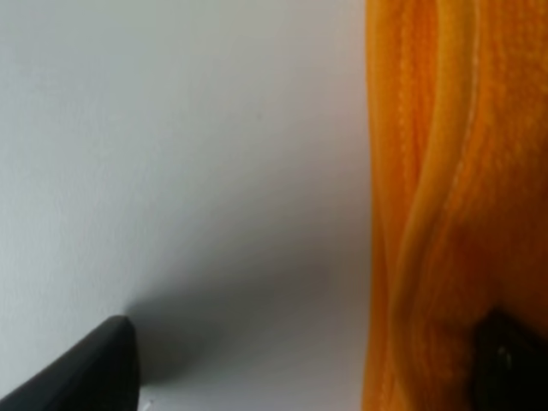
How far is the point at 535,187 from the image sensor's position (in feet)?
0.323

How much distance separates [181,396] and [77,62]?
0.077 meters

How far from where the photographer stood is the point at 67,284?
114 millimetres

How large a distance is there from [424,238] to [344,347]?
0.113ft

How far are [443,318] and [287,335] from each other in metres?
0.035

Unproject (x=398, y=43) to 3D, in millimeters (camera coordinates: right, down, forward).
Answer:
(24, -31, 102)

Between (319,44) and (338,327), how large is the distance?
0.062 metres

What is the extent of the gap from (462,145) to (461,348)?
0.040 metres

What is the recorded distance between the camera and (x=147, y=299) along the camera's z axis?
116 millimetres

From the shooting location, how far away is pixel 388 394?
0.378ft

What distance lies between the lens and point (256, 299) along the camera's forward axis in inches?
4.62

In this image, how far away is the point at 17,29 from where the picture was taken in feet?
0.335

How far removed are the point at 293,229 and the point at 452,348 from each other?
0.131 feet

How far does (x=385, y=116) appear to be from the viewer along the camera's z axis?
0.105 meters

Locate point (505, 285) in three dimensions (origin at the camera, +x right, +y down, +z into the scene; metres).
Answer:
(0.045, 0.016, 0.102)

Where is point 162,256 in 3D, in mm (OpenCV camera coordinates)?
(-24, 11, 114)

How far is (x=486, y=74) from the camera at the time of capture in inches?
3.74

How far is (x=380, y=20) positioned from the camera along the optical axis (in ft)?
0.336
